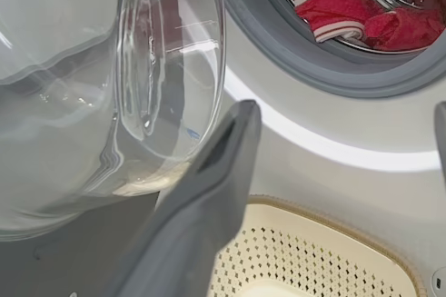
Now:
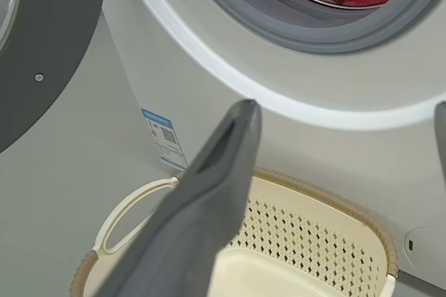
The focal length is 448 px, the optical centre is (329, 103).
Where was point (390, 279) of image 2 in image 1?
out of view
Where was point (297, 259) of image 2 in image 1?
[326, 292]
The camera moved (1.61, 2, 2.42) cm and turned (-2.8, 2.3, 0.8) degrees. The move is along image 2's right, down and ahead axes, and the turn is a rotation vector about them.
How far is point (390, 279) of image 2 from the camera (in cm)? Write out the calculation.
Match in image 1: out of view, so can't triangulate
Depth by eye: about 40.1 cm
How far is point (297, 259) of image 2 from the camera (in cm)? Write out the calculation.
Match in image 1: (326, 292)
Lens distortion: small
With the camera's turn undone = (326, 292) rotated by (2.8, -2.3, -0.8) degrees = (311, 267)
Parallax in x = 311 - 297 = 14 px
Pixels from centre = 311 - 329 = -18 px
Depth = (focal length * move right - pixels from centre * move ahead) / parallax = (448 * 1.61 - (-18) * 2.42) / 14 = (721.28 - (-43.56)) / 14 = 764.84 / 14 = 54.6 cm
